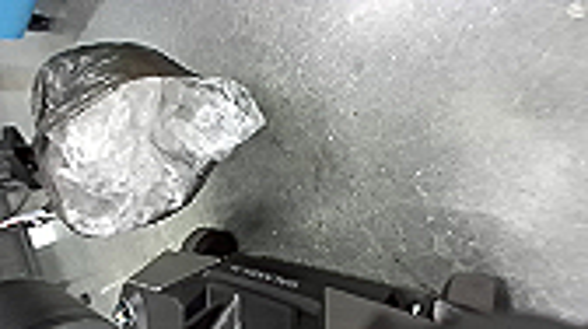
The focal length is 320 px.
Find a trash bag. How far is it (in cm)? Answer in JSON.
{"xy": [141, 120], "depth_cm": 43.2}
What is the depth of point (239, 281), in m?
0.52
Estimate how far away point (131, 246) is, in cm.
117.6
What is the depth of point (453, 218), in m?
0.48
